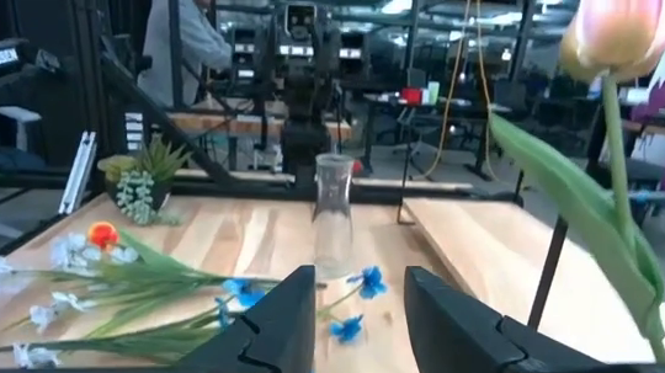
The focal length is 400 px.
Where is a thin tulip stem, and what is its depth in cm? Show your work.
Location: (608, 81)
Edges: (607, 75), (628, 248)
Span in the image = √((628 − 607)² + (248 − 75)²) = 174 px
Actual span ≈ 6.8 cm
Distance from the camera = focal length × actual span / span in the image = 400 × 6.8 / 174 = 15.6 cm
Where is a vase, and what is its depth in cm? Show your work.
Location: (331, 220)
Edges: (313, 217), (351, 217)
Span in the image = 351 − 313 = 38 px
Actual span ≈ 4.6 cm
Distance from the camera = focal length × actual span / span in the image = 400 × 4.6 / 38 = 48.4 cm
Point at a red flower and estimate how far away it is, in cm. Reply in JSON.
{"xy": [102, 233], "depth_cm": 51.4}
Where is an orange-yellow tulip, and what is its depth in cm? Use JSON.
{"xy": [617, 37], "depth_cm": 14.7}
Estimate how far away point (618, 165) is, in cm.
15.1
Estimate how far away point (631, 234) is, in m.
0.15
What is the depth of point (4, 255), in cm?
48.1
